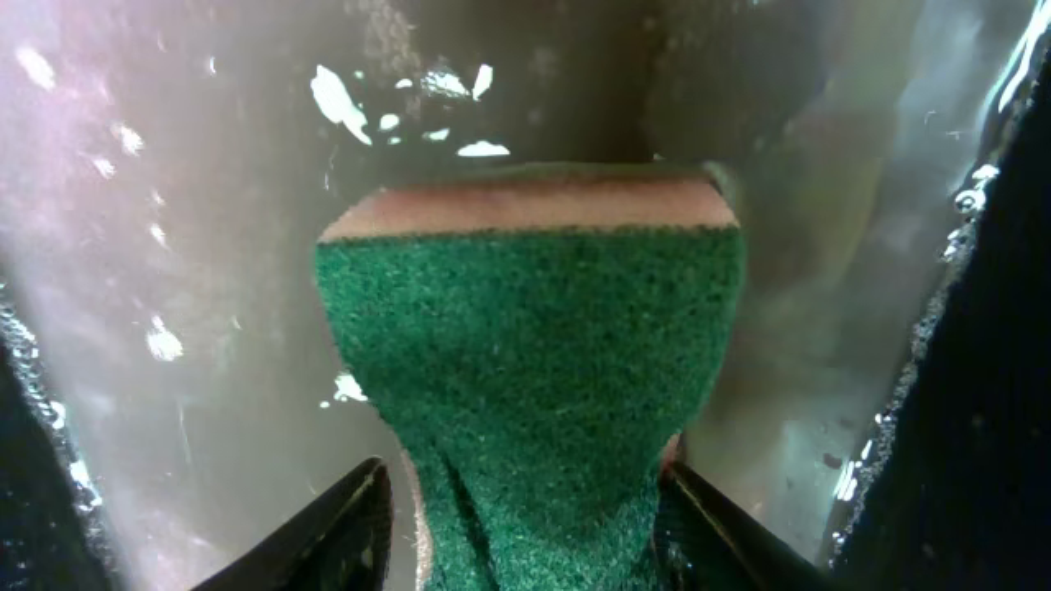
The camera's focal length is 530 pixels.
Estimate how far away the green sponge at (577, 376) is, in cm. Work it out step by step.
Physical size ≈ 5.0 cm
Endpoints: (355, 376), (716, 376)
Size in pixels = 716 - 355 = 361 px
Depth = focal length * physical size / size in pixels = 530 * 5.0 / 361 = 7.3 cm
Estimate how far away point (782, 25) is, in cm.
7.5
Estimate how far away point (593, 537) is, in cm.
8.3
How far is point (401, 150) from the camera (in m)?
0.09
